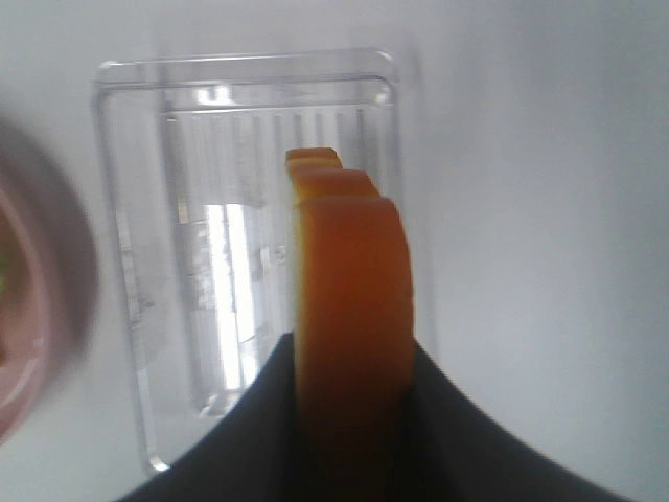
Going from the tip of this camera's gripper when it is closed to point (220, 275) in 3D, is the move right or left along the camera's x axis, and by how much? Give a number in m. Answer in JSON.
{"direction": "left", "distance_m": 0.063}

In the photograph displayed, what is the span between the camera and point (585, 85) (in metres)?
0.26

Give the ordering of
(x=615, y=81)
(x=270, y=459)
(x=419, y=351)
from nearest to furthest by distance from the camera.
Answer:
(x=270, y=459) < (x=419, y=351) < (x=615, y=81)

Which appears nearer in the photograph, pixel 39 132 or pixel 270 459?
pixel 270 459

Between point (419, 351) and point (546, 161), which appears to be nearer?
point (419, 351)

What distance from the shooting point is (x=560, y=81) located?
10.33 inches

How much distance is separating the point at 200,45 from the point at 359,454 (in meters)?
0.24

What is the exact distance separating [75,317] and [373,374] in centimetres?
26.1

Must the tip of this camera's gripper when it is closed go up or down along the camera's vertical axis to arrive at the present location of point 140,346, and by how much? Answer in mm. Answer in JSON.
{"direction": "down", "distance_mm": 33}

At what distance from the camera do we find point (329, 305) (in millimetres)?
84

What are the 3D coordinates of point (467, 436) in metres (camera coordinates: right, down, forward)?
(0.019, 0.029, 0.075)

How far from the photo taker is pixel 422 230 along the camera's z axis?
10.91 inches

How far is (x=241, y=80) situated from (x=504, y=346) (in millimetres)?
198

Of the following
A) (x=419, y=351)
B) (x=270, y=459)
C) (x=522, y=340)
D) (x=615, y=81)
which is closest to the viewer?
(x=270, y=459)

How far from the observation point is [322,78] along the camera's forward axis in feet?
0.88

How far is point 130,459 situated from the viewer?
0.31 meters

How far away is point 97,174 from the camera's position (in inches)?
11.14

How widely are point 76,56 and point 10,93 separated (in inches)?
1.63

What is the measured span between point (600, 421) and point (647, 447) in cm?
2.9

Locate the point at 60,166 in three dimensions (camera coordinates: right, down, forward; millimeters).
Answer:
(-147, -35, 284)

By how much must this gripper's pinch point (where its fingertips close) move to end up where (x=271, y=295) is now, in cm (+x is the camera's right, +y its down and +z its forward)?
(-3.5, 0.4, 16.7)

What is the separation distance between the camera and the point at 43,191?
28.6 centimetres

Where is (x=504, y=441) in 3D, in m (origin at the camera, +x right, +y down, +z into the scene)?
(0.024, 0.029, 0.074)

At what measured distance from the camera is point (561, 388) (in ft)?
0.93

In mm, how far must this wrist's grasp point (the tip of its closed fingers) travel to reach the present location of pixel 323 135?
173

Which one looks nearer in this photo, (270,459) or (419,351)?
(270,459)

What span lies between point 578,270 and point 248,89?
196 millimetres
